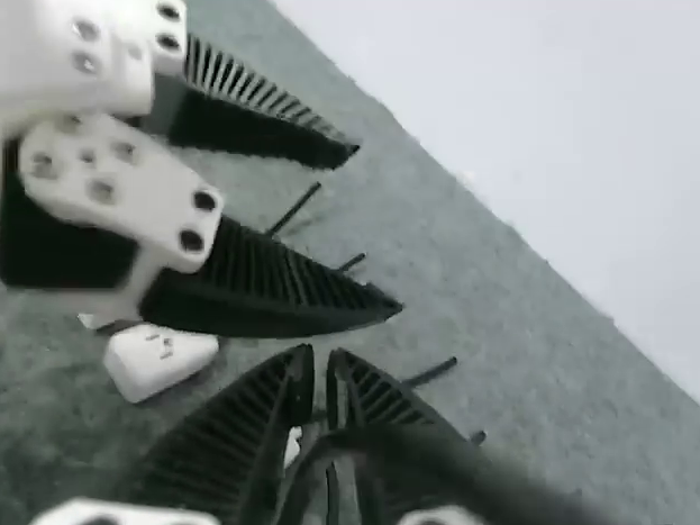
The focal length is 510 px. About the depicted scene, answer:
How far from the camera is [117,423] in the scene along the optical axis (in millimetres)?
244

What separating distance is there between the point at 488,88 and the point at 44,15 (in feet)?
1.46

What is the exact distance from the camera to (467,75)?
48.7cm

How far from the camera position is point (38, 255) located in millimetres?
103

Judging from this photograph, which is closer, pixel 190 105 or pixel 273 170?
pixel 190 105

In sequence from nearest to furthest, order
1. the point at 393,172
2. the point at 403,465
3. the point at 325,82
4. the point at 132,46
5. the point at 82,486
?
1. the point at 403,465
2. the point at 132,46
3. the point at 82,486
4. the point at 393,172
5. the point at 325,82

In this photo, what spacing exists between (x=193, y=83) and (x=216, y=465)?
0.10m

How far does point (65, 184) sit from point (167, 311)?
0.04 meters

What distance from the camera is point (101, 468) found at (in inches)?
9.03

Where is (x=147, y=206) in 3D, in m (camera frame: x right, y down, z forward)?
(-0.040, -0.011, 0.101)

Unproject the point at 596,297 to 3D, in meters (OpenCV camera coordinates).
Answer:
(0.234, 0.033, 0.480)

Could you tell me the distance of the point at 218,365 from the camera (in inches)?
11.22

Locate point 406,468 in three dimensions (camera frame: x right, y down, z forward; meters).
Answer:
(0.010, 0.035, 0.086)

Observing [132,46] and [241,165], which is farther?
[241,165]

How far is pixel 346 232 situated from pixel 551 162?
208mm

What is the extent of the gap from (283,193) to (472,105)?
8.59 inches

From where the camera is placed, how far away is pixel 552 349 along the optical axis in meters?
0.42

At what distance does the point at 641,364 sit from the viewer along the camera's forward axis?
0.45 metres

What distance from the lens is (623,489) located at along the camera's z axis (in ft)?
1.14

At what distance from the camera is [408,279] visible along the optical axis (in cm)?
40.0

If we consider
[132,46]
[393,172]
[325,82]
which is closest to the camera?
[132,46]
